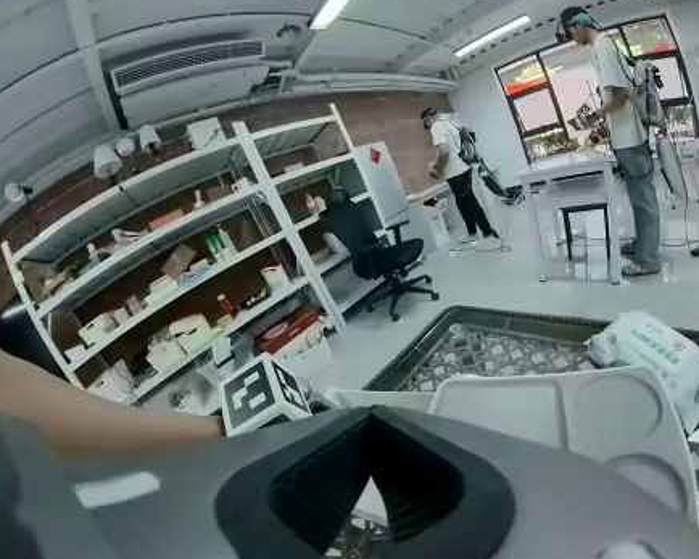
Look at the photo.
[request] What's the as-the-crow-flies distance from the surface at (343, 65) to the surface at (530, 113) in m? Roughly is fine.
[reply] Between the surface at (343, 65) and the surface at (530, 113), the distance is 3.8 m.
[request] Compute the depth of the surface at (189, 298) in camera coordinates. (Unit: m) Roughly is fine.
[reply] The photo places the surface at (189, 298) at a depth of 2.0 m.
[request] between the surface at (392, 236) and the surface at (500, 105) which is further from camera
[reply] As for the surface at (392, 236) and the surface at (500, 105), the farther away is the surface at (500, 105).
